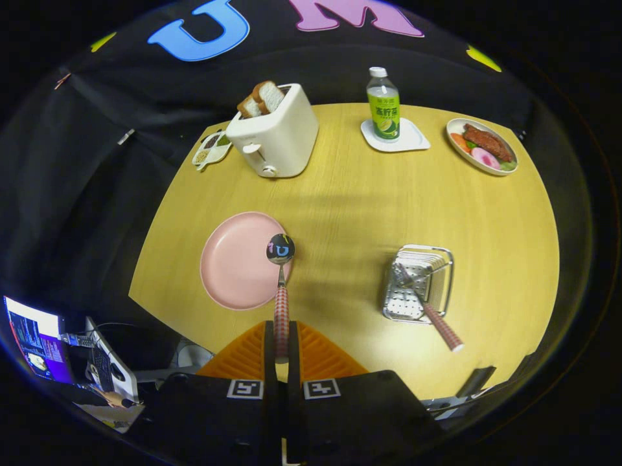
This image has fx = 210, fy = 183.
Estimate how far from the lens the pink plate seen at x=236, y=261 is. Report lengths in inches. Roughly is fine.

16

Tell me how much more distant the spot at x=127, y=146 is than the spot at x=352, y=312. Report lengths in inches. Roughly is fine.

14

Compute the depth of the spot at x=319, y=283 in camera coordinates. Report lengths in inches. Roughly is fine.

14

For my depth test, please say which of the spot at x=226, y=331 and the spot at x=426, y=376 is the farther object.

spot at x=226, y=331

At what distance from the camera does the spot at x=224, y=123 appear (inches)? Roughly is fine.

28

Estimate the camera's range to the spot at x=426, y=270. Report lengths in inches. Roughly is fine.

12

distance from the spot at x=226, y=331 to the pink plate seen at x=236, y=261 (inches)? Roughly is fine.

7

